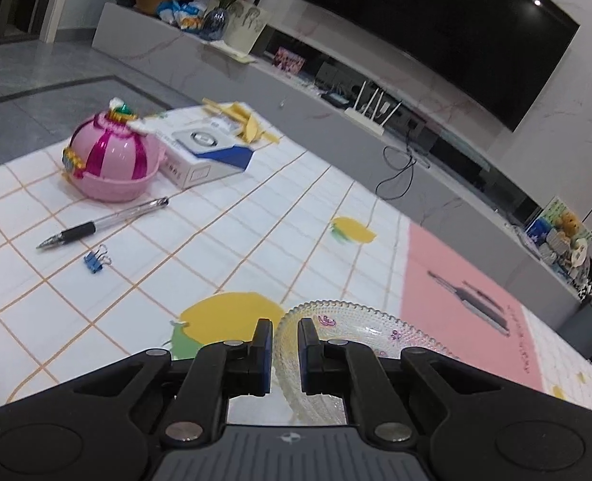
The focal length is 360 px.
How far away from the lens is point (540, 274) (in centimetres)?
141.7

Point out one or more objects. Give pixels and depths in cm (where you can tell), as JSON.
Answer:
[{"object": "blue binder clip", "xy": [97, 258], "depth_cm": 22.9}, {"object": "white-and-blue box", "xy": [207, 153], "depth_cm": 36.5}, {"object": "TV console", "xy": [432, 134], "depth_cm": 158.4}, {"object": "clear glass plate", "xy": [360, 330]}, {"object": "pen", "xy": [102, 225], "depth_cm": 25.7}, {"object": "pink dome toy", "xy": [112, 163], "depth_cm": 25.7}]

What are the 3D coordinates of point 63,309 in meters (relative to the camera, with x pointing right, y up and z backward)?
(-0.149, -0.044, -0.191)

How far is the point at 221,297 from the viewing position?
0.883 ft

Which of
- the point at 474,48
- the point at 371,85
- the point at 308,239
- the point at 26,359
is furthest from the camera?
the point at 371,85

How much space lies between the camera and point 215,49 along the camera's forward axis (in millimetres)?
1440

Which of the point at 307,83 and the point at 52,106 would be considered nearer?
the point at 52,106

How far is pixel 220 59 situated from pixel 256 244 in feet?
4.725

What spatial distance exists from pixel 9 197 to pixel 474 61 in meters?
1.641

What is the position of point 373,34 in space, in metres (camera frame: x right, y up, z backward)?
(0.348, 0.916, -1.371)

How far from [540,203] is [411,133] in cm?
77.9

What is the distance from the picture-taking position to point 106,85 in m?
1.350

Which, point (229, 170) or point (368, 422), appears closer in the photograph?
point (368, 422)

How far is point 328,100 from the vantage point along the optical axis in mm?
1497

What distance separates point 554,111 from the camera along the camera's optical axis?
1.299m

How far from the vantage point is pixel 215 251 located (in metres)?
0.304

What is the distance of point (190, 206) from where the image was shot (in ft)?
1.097

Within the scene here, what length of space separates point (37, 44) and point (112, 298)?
6.849ft
